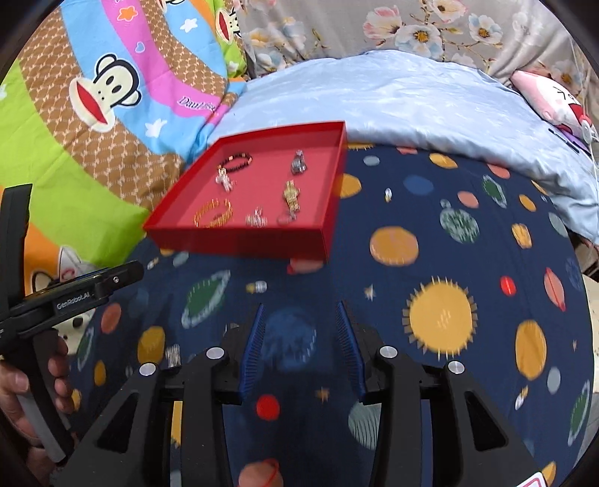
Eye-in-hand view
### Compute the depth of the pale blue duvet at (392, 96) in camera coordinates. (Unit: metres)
The camera is 0.42 m from the pale blue duvet at (392, 96).

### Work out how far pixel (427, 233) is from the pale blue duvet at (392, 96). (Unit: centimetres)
approx 40 cm

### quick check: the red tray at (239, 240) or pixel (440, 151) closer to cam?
It looks like the red tray at (239, 240) is nearer.

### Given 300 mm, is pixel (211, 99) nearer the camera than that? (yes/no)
no

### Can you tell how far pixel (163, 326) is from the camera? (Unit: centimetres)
Estimated at 21 cm.

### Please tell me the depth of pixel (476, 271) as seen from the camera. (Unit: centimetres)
It's roughly 18 cm from the lens.

